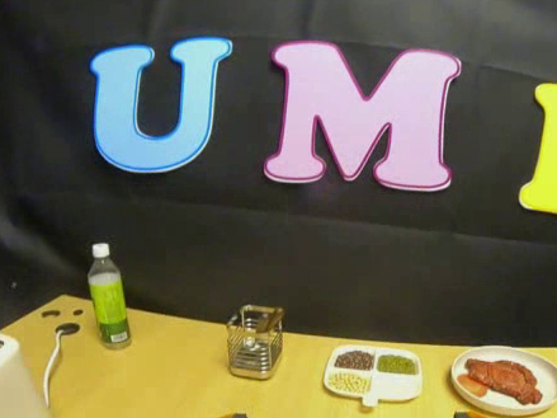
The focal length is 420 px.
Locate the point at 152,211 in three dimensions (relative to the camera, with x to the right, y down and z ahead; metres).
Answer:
(-0.279, 0.001, 0.893)

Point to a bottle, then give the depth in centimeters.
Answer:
(108, 295), 70.7 centimeters

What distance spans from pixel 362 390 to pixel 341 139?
51.0 centimetres

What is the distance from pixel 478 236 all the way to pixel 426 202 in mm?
131

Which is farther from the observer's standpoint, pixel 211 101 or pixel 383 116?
pixel 211 101

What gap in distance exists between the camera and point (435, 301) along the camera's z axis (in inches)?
30.54

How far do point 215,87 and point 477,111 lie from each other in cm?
51.9

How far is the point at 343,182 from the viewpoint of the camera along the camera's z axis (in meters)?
0.787

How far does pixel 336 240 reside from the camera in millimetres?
807

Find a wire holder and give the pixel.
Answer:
(255, 341)

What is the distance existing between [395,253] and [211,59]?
0.591m

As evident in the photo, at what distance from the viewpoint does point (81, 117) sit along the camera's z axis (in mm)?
905

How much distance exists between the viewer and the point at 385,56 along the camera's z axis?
729 mm

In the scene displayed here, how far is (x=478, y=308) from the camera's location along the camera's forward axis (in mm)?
756

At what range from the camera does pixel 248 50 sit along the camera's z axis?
792mm

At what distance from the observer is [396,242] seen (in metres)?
0.779

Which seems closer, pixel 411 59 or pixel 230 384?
pixel 230 384

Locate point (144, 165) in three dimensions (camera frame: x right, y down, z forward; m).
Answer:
(-0.297, -0.112, 0.881)

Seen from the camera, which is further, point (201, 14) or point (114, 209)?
point (114, 209)
